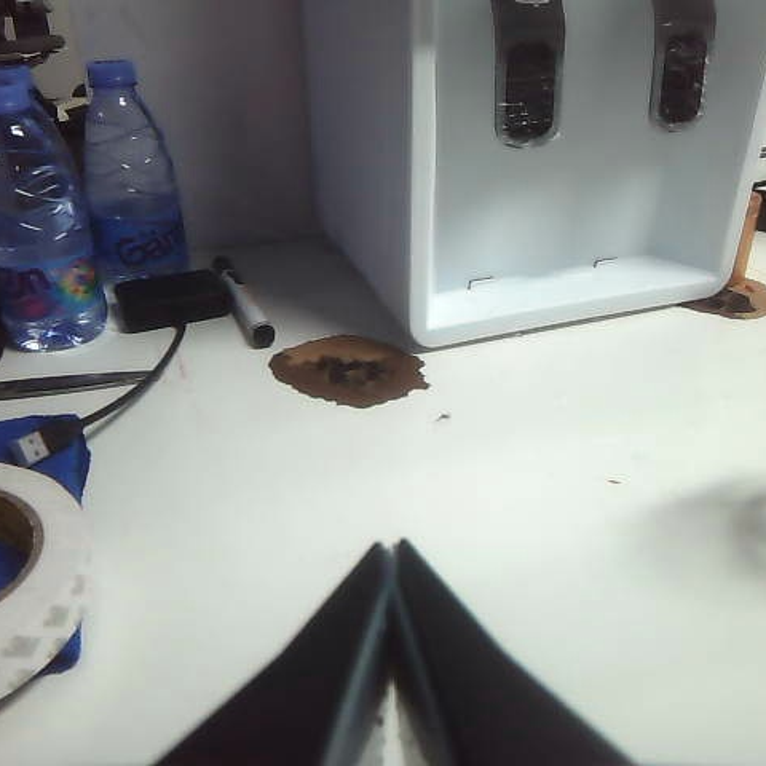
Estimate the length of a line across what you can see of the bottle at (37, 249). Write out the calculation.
True span ≈ 16.2 cm
Edge pixels: (6, 87), (57, 349)
Apparent span = sqrt((57 - 6)^2 + (349 - 87)^2) = 267 px
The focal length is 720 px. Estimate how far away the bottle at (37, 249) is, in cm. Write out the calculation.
Depth = focal length * true span / apparent span = 720 * 16.2 / 267 = 43.7 cm
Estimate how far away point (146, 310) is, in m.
0.507
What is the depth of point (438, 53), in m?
0.394
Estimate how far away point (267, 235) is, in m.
0.654
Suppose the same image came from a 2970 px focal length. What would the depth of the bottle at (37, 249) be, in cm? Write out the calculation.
Depth = focal length * true span / apparent span = 2970 * 16.2 / 267 = 180.2 cm
